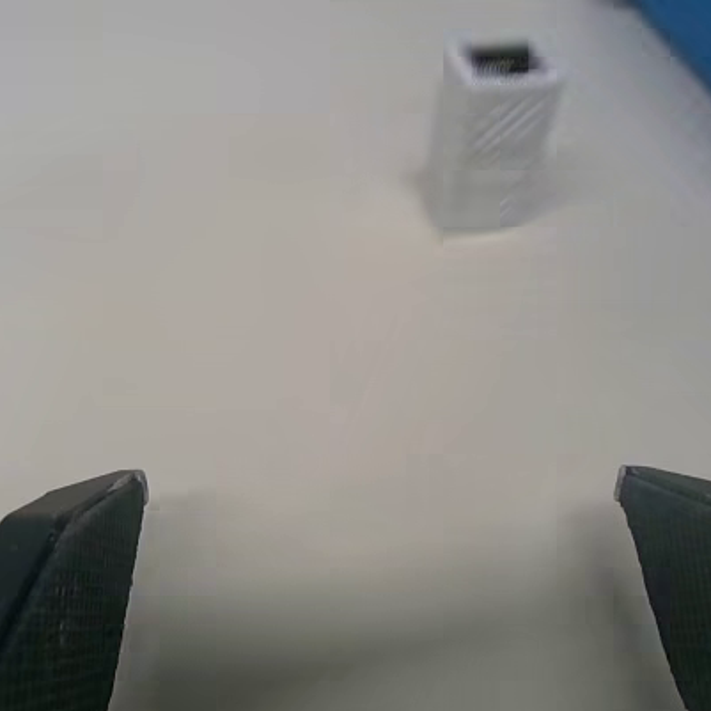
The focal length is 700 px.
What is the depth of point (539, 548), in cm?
11.1
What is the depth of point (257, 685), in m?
0.098
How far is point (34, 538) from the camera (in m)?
0.072
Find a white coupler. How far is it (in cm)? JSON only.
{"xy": [490, 110], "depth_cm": 14.0}
